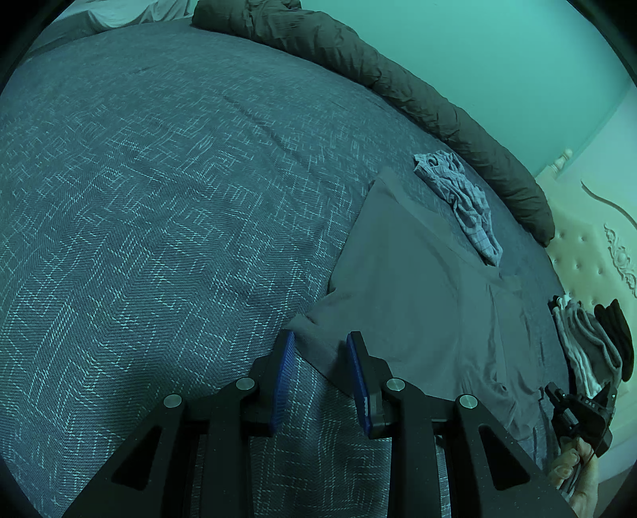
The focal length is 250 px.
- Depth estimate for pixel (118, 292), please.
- Approximately 8.3 cm.
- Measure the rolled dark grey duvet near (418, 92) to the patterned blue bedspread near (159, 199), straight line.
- 79.2 cm or so.
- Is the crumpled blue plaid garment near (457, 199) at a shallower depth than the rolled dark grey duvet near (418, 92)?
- yep
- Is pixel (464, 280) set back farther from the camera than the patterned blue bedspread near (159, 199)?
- yep
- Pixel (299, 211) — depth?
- 16.0 cm or so.
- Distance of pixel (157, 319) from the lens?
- 8.9 cm from the camera.
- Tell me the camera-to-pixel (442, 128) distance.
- Its depth is about 62.5 cm.
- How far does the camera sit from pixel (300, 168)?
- It's about 18.5 cm away.
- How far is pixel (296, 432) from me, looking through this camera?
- It's roughly 9.5 cm from the lens.
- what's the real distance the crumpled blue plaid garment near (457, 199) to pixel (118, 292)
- Roughly 40.2 cm in a straight line.
